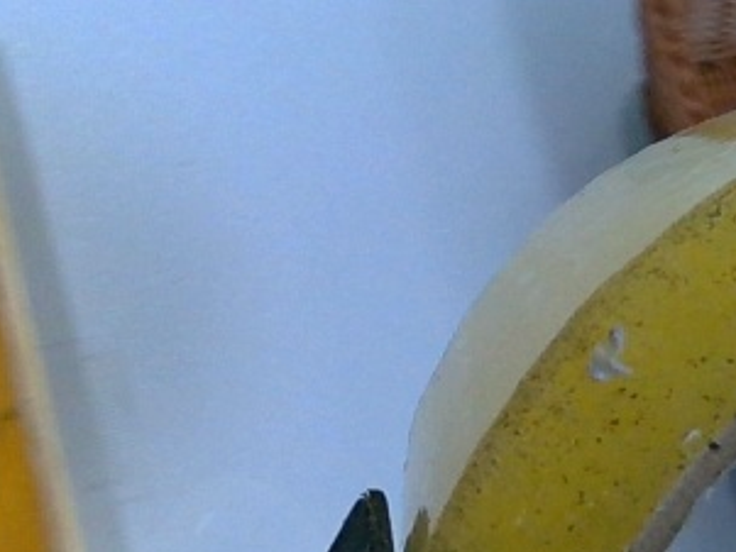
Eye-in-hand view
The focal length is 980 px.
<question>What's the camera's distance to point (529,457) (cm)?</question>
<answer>About 7.1 cm.</answer>
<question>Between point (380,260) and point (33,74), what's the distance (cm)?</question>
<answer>About 15.2 cm.</answer>
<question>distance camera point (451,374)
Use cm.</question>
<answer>About 10.1 cm.</answer>
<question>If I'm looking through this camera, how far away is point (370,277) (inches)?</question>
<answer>About 15.3 in.</answer>
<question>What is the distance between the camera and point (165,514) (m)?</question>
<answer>About 0.335 m.</answer>
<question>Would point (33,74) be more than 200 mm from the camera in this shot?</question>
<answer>Yes.</answer>
